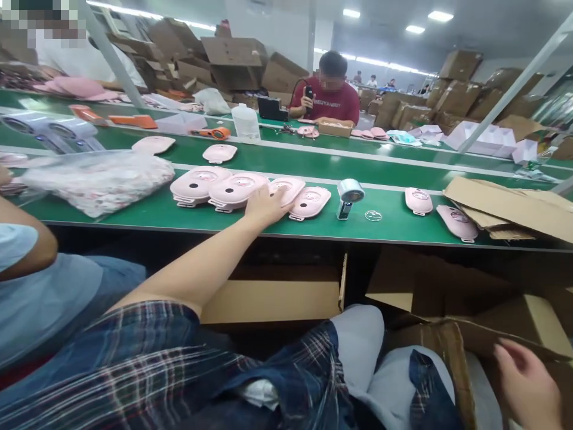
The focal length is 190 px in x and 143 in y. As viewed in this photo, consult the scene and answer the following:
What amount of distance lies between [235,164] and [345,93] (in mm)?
1199

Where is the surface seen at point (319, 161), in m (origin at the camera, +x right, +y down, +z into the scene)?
(0.265, -0.568, 1.493)

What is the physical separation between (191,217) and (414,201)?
2.102 feet

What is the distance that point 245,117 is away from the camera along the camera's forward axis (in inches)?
32.89

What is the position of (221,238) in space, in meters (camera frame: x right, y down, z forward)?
(-0.102, 0.052, 0.365)

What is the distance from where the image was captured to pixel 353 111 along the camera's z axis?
138.6 cm

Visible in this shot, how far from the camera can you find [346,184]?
0.426 m

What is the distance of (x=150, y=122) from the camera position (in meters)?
0.986

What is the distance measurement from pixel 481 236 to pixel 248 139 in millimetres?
1026

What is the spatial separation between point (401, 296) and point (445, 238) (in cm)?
40.5

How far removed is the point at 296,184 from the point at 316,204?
0.328ft

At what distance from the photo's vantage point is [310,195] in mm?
547

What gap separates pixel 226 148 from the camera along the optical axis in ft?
2.703

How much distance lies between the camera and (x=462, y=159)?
1077 millimetres

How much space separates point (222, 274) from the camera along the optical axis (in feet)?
1.165

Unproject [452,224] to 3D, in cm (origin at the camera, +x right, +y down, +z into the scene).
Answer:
(48.8, 4.1, 44.1)

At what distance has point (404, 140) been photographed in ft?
3.684
